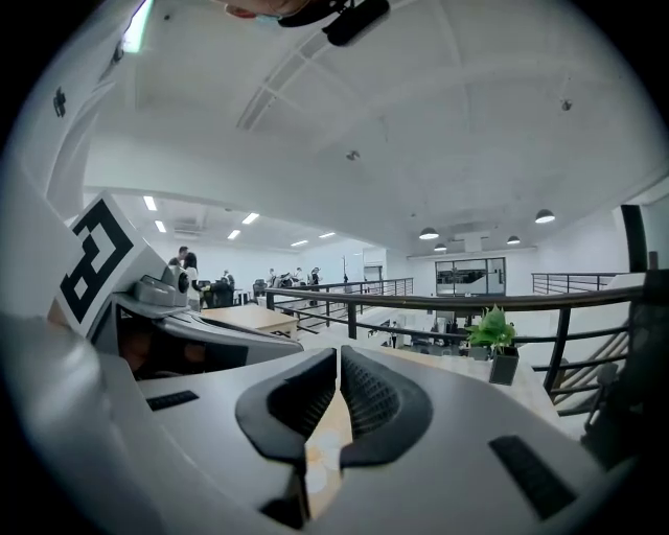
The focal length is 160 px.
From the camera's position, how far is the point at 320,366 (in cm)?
8.4

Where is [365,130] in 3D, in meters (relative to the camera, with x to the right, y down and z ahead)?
(0.365, -1.890, 1.721)

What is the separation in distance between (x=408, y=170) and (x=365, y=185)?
862mm

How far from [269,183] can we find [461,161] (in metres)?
3.289

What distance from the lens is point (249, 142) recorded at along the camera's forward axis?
1.631m

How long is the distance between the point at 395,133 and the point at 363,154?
58.6cm

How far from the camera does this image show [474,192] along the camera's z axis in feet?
9.019

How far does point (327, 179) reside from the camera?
260.6 cm

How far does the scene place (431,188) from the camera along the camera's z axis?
2.891 m

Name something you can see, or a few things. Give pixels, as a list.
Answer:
- potted plant [491,332]

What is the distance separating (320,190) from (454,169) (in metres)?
2.569

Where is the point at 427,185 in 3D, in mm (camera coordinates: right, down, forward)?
(1845, -1739, 2812)

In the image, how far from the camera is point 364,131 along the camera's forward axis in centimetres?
173.7

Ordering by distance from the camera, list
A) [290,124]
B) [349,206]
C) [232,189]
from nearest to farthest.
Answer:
[290,124], [232,189], [349,206]

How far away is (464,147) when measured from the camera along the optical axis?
1.749m

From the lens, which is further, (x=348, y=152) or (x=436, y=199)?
(x=436, y=199)

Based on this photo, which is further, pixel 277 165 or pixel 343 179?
pixel 343 179

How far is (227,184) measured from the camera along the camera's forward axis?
5.866 feet
